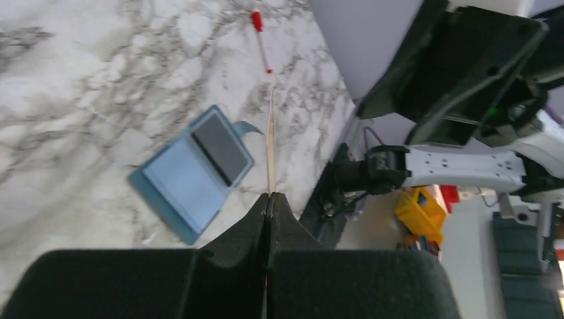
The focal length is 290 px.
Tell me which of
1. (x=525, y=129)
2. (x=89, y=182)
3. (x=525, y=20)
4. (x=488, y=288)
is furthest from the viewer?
(x=488, y=288)

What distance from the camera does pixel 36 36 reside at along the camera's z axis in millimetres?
246

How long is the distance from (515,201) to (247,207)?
79.9cm

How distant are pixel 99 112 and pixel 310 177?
0.364 m

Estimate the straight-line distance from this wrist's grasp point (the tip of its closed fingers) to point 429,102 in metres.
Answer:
0.186

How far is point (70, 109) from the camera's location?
25.7 centimetres

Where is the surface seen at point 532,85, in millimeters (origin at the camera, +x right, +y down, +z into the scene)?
(235, -74, 271)

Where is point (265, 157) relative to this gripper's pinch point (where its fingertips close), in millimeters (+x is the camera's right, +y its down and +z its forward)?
(-23, -27, 309)

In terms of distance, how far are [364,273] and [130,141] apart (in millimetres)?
312

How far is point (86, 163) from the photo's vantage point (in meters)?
0.259

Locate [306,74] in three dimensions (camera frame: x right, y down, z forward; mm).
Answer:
(45, -188, 607)

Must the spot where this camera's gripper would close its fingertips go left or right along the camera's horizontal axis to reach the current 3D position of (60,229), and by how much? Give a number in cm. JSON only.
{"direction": "left", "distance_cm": 17.8}

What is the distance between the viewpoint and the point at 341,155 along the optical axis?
0.653 meters

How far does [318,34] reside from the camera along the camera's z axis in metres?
0.692

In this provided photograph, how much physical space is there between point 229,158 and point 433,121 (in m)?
0.255

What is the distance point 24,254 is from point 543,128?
1.778 ft

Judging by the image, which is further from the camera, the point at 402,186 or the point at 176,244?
the point at 402,186

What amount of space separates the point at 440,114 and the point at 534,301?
251.3 cm

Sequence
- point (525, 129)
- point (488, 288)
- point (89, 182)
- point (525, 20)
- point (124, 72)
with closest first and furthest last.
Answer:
point (525, 20), point (89, 182), point (124, 72), point (525, 129), point (488, 288)

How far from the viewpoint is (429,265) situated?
0.033 meters

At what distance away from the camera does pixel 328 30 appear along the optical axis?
722mm

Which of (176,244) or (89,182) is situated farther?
(176,244)

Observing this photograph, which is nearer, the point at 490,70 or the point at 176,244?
the point at 490,70

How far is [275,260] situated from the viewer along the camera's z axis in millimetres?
33

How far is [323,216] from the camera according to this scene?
0.552 m

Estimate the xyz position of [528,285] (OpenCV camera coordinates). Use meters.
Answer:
(1.707, 0.856, 1.999)

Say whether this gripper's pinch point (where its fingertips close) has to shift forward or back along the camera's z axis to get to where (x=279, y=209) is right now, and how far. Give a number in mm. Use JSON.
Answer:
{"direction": "back", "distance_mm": 36}
